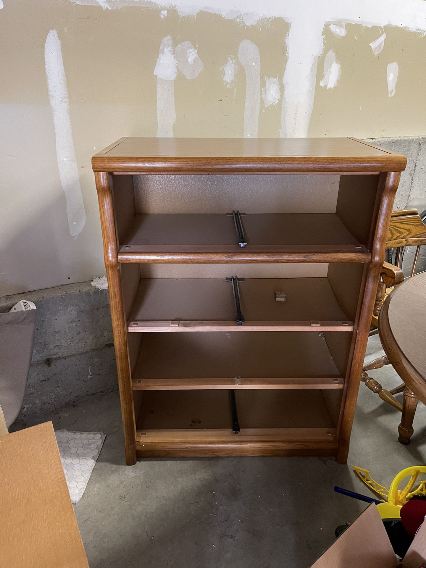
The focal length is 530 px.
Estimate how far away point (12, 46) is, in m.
1.75
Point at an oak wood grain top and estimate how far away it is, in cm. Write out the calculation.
Position in the image: (244, 156)
Edges: (92, 158), (405, 158)
Size in the image = 405 − 92 = 313 px
Real size ≈ 89.2 cm
Depth = focal length × real size ÷ size in the image = 530 × 89.2 ÷ 313 = 151.0 cm
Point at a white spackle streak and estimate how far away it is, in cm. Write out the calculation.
Position in the image: (63, 133)
Edges: (49, 31), (77, 234)
Size in the image = √((77 − 49)² + (234 − 31)²) = 205 px
Real size ≈ 74.2 cm
Depth = focal length × real size ÷ size in the image = 530 × 74.2 ÷ 205 = 191.8 cm
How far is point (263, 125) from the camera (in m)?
2.13
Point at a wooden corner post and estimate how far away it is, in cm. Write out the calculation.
Position in the image: (117, 312)
Edges: (101, 171), (131, 464)
Size in the image = √((131 − 101)² + (464 − 171)²) = 295 px
Real size ≈ 94.1 cm
Depth = focal length × real size ÷ size in the image = 530 × 94.1 ÷ 295 = 169.1 cm
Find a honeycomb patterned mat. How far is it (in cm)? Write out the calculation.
Position in the image: (78, 458)
Edges: (74, 504), (80, 432)
Size in the image = √((80 − 74)² + (504 − 432)²) = 72 px
Real size ≈ 27.8 cm
Depth = focal length × real size ÷ size in the image = 530 × 27.8 ÷ 72 = 204.6 cm
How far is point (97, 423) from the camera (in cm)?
218.1
